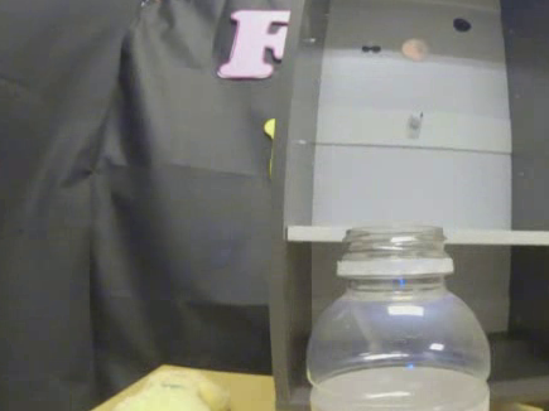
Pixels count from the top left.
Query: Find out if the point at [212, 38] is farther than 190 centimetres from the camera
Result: no
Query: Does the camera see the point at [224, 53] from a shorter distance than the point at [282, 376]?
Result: no
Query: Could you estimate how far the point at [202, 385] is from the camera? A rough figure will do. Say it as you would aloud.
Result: fifty-nine centimetres
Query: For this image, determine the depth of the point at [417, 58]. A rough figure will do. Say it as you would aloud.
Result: seventy-one centimetres
